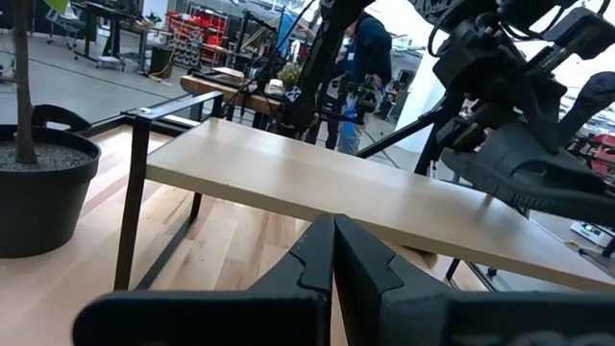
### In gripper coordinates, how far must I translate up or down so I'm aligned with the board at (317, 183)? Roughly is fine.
down 5 cm

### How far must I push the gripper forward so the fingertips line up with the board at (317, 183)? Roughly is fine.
18 cm

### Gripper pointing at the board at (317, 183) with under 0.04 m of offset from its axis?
no

